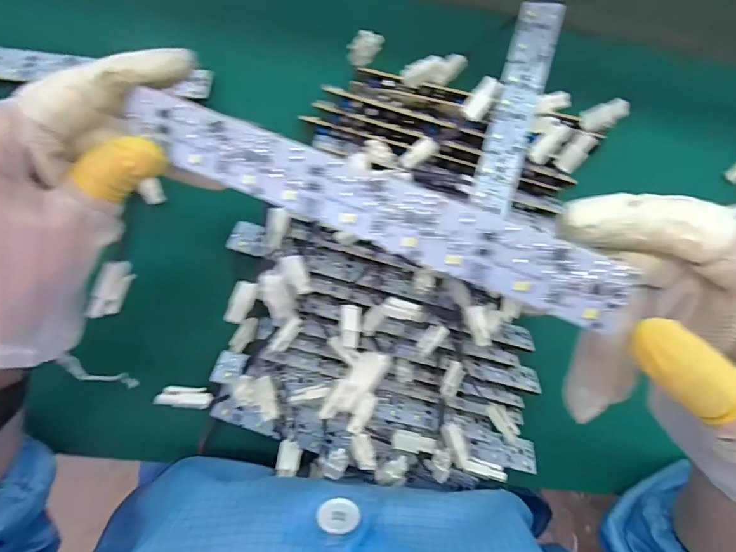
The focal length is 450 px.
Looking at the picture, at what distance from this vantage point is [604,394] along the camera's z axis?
0.525 ft

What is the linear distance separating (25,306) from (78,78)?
8.8cm

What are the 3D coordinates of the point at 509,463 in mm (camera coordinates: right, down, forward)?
(102, 135, 314)

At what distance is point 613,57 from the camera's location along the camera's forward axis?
1.559 ft

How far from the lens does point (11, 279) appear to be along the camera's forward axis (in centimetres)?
17.6

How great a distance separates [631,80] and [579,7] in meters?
0.109

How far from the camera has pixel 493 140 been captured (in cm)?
28.7

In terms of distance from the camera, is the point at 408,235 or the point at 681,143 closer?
the point at 408,235

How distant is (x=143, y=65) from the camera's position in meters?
0.174

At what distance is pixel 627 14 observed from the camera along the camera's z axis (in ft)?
1.518

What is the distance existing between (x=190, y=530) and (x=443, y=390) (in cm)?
15.9

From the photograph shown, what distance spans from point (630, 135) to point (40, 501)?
0.582 m

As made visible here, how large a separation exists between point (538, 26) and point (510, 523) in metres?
0.303

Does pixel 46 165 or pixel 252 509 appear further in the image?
pixel 252 509

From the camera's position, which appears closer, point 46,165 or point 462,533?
point 46,165

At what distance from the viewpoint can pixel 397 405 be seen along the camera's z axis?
12.34 inches

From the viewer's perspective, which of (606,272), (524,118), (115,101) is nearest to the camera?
(606,272)

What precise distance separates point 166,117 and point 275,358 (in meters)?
0.178

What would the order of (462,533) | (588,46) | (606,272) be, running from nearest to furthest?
(606,272)
(462,533)
(588,46)

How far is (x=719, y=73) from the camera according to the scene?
1.313 feet

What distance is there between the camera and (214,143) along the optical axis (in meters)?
0.173

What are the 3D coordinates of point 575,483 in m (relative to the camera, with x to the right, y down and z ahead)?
(0.220, 0.218, 0.456)

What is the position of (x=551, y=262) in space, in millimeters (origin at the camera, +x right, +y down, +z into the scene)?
(60, -4, 140)
